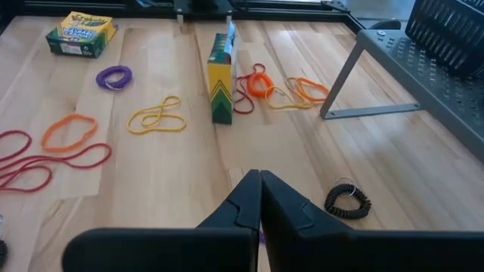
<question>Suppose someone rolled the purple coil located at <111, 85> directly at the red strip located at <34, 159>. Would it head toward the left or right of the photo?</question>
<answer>left</answer>
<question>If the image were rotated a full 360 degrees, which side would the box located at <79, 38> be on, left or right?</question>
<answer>left</answer>
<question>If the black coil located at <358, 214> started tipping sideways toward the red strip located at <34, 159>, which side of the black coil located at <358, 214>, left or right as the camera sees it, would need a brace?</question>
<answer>left</answer>
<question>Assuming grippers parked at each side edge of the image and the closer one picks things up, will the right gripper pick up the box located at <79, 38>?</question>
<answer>no</answer>
